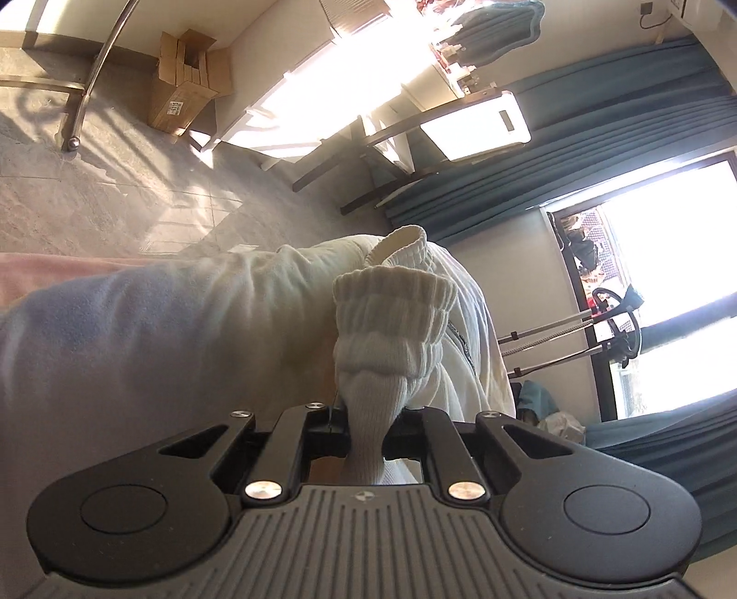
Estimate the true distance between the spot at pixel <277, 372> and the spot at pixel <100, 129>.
They're about 100.2 centimeters apart.
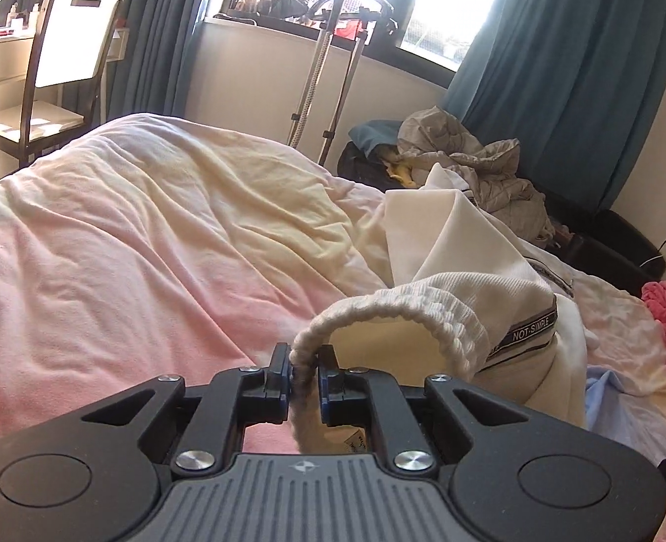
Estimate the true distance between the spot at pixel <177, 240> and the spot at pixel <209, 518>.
They're about 32.7 centimeters apart.
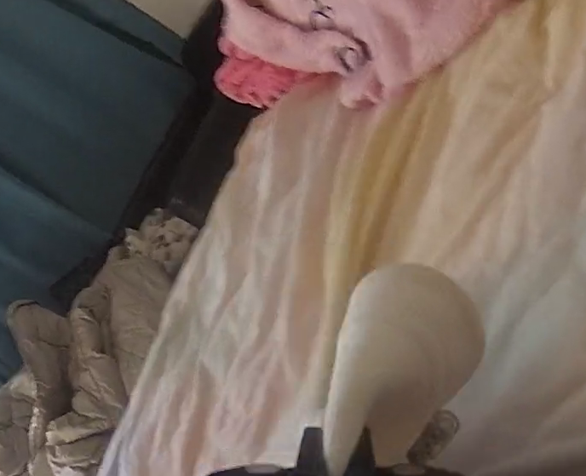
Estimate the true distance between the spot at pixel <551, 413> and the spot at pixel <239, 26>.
They're about 60.9 centimeters apart.
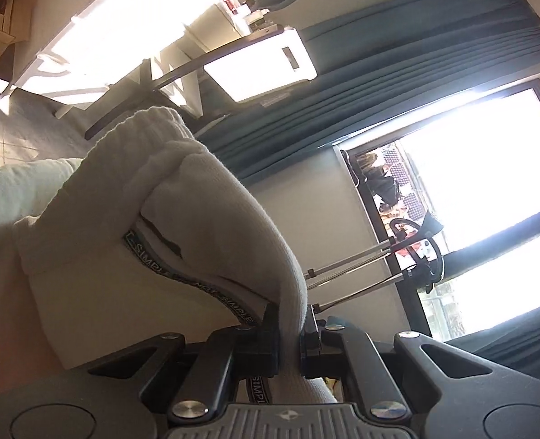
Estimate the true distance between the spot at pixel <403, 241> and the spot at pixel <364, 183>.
They're about 57.3 centimeters apart.
